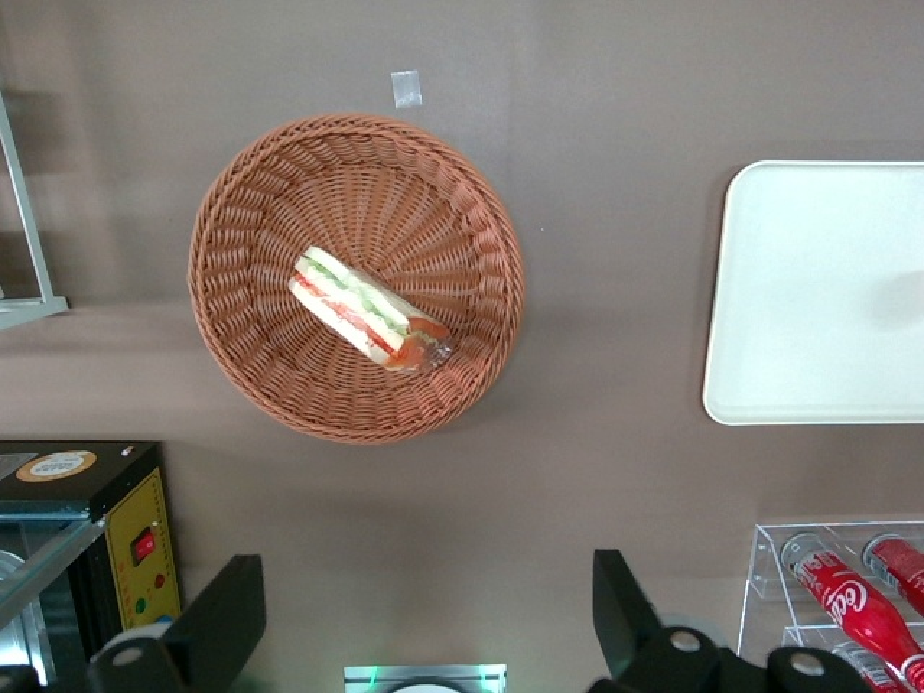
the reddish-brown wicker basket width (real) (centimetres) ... 29.5
